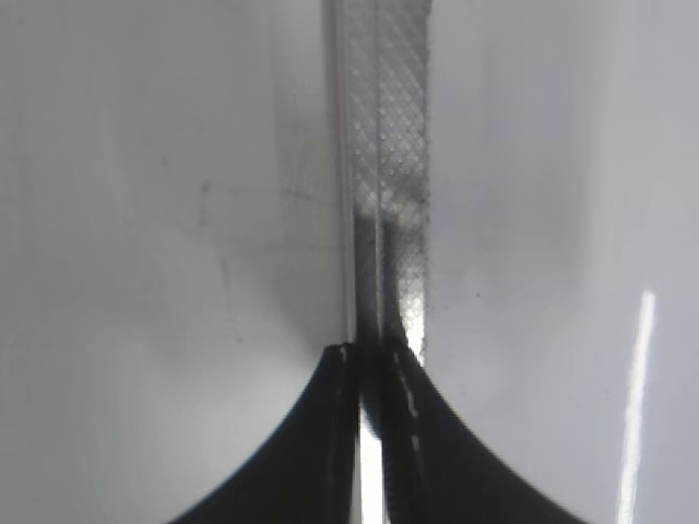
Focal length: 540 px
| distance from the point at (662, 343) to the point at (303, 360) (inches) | 3 |
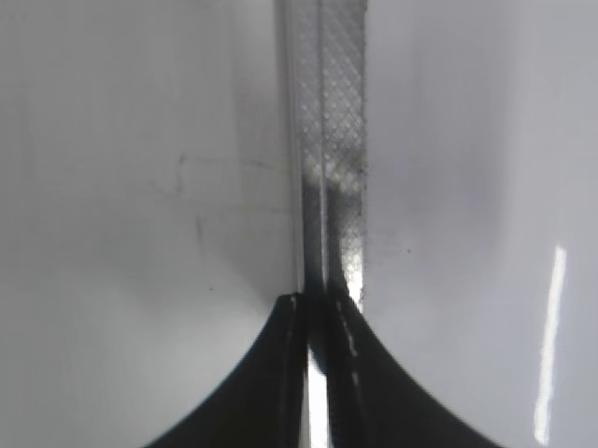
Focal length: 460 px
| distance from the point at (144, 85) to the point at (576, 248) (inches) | 5 |
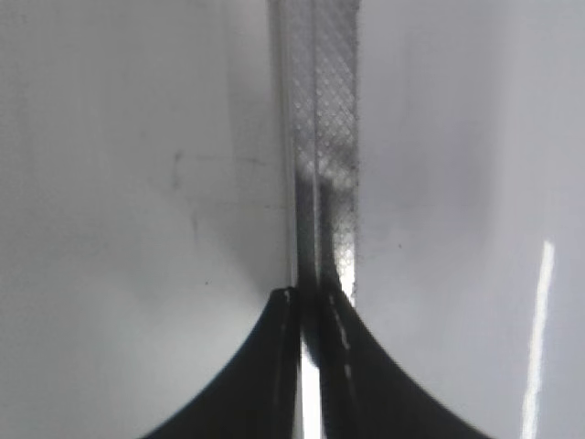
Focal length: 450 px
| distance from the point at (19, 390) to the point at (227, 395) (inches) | 4 |
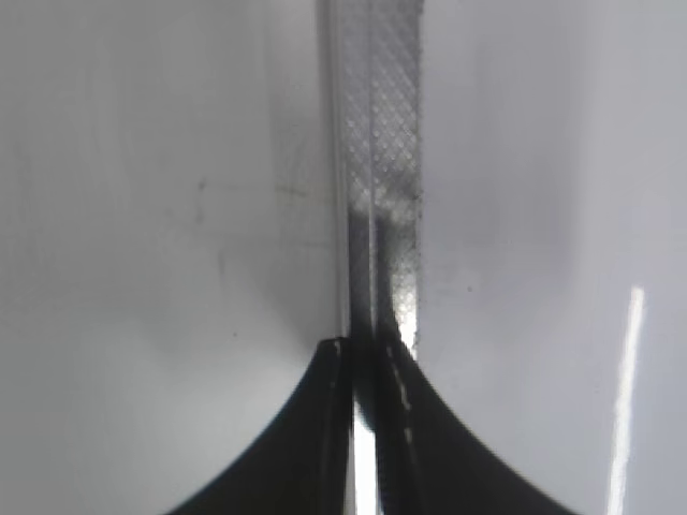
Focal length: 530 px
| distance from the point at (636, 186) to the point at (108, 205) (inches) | 5 |
